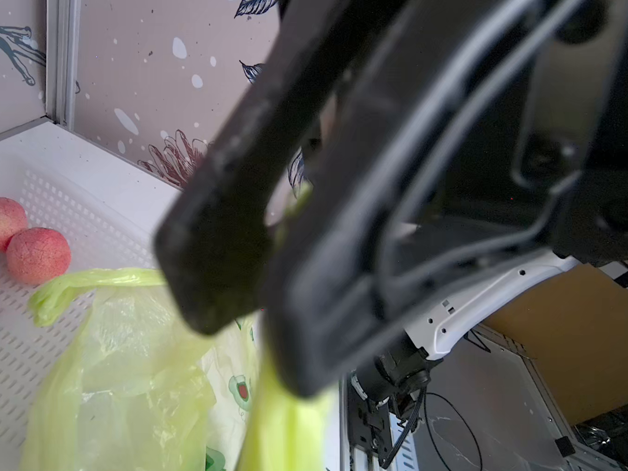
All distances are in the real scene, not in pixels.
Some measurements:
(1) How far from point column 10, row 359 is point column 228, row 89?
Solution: 53.8 cm.
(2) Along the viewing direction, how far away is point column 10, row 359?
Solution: 29.5 cm.
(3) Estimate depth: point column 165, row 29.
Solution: 55.8 cm.
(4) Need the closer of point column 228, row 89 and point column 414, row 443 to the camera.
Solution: Point column 414, row 443.
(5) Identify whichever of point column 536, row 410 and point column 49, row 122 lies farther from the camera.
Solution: Point column 536, row 410.
